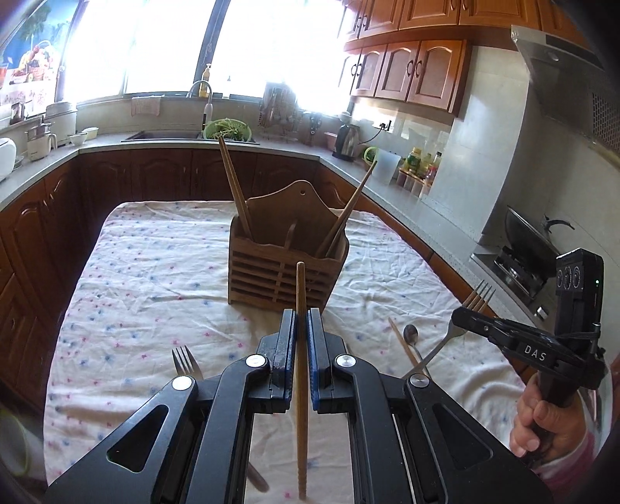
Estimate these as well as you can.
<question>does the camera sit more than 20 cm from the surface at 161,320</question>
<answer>Yes.</answer>
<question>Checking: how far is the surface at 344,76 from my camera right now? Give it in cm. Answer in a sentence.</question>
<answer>The image puts the surface at 344,76 at a depth of 145 cm.</answer>
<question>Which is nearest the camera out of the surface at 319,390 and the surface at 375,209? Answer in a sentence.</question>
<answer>Depth-wise, of the surface at 319,390 and the surface at 375,209, the nearer is the surface at 319,390.</answer>
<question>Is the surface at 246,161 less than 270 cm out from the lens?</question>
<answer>Yes.</answer>
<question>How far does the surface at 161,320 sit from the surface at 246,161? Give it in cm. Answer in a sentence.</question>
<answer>The Euclidean distance from the surface at 246,161 to the surface at 161,320 measures 110 cm.</answer>
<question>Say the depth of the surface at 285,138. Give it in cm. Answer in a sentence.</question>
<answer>Along the camera's viewing axis, the surface at 285,138 is 156 cm out.</answer>
